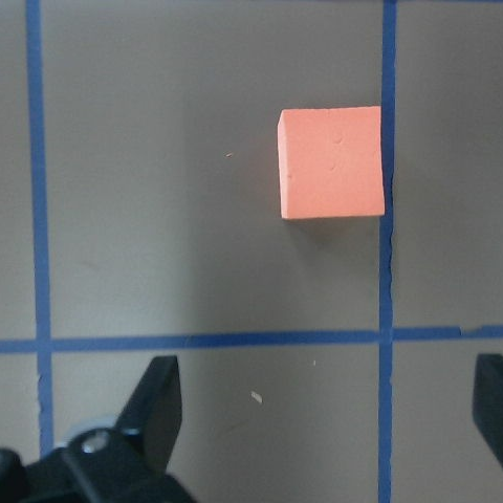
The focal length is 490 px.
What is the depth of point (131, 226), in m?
0.343
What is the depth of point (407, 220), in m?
0.354
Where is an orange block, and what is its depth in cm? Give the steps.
Pixel: (327, 146)
Edge pixels: (328, 109), (332, 216)
Span in the image = sqrt((332 - 328)^2 + (216 - 109)^2) = 107 px
Physical span ≈ 6.2 cm
Distance = focal length * physical span / span in the image = 490 * 6.2 / 107 = 28.4 cm
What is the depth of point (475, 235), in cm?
35.7
